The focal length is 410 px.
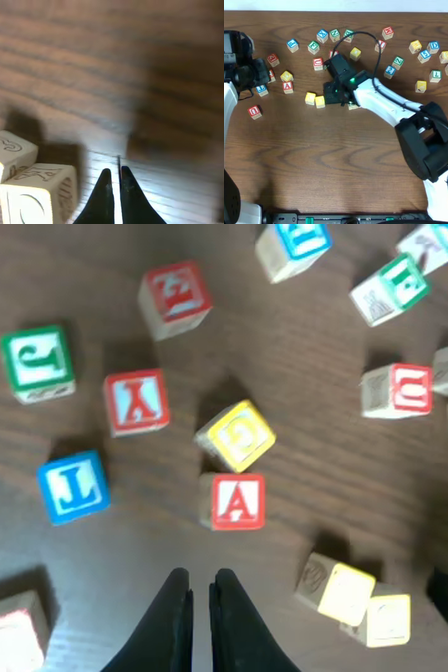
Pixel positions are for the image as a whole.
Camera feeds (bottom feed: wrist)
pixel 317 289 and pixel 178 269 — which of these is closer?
pixel 178 269

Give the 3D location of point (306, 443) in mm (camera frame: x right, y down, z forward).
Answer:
(54, -3, 273)

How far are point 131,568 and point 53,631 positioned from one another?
55 millimetres

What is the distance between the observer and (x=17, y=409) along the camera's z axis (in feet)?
0.720

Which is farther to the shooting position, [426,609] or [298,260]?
[426,609]

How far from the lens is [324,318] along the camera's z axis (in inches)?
11.07

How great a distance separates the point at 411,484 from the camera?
11.69 inches

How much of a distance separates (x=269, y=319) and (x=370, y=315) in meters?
0.074

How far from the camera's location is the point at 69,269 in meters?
0.231

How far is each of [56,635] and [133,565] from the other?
0.186ft

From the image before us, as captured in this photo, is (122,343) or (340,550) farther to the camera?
(340,550)

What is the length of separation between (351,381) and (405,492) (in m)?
0.088

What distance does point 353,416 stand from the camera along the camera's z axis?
0.285m

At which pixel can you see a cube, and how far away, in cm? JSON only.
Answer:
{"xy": [235, 498], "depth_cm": 22.4}

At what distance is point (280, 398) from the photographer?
0.882 feet

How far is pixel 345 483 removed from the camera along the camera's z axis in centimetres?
28.1

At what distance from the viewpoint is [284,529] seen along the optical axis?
10.45 inches

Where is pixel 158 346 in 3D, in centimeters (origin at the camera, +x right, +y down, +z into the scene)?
(-4.0, -6.2, 24.6)
